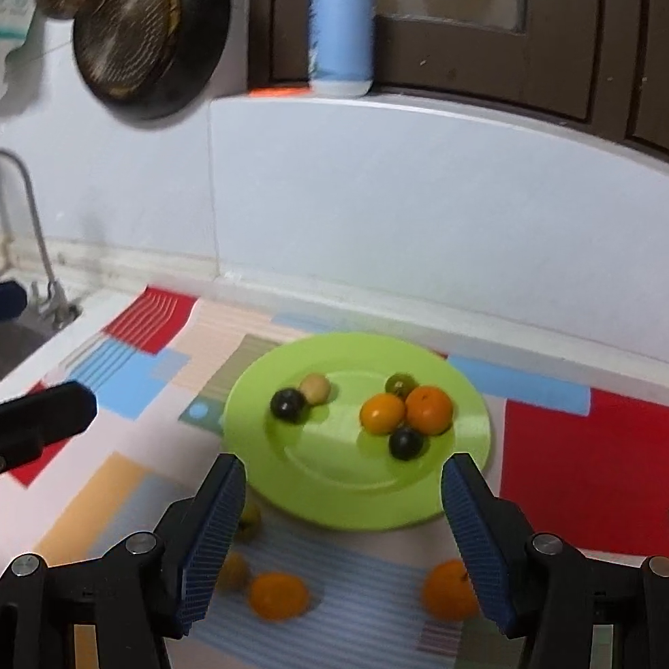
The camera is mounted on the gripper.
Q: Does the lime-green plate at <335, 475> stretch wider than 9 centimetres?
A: Yep.
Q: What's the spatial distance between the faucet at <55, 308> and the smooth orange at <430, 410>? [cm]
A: About 48.4 centimetres.
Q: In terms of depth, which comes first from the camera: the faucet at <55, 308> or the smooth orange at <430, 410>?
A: The smooth orange.
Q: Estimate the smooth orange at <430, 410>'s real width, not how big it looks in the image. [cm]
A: About 3.9 centimetres.
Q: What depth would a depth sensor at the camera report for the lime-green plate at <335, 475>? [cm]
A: About 30.6 centimetres.
